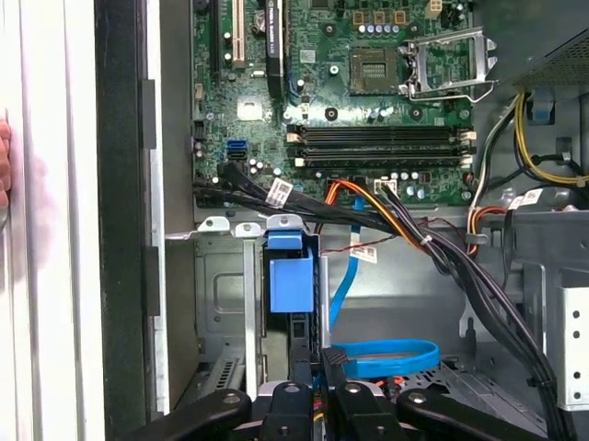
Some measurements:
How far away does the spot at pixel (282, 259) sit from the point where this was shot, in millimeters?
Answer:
178 millimeters
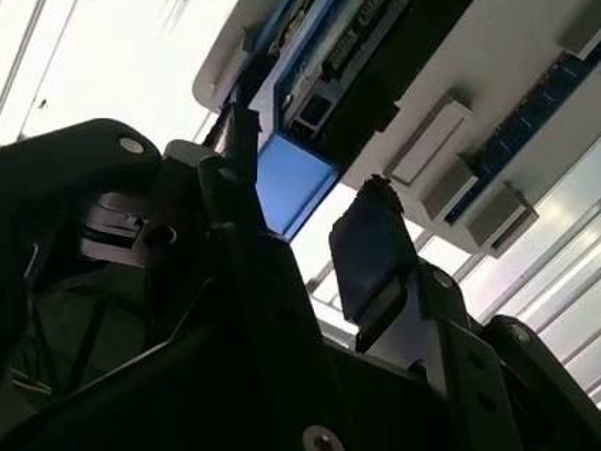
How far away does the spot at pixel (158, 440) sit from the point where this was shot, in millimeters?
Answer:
64 millimeters
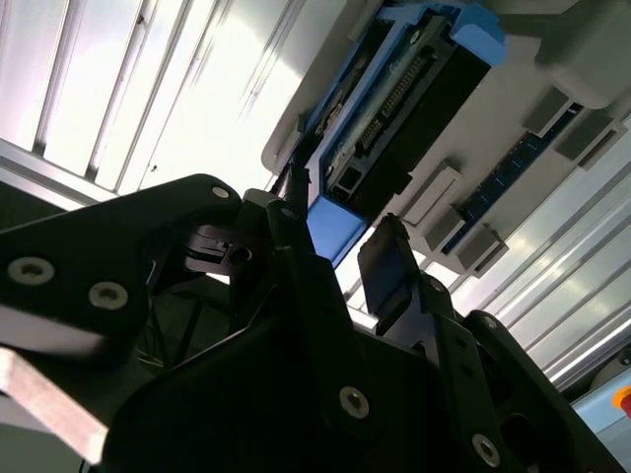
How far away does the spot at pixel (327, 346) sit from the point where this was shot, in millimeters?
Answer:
71 millimeters
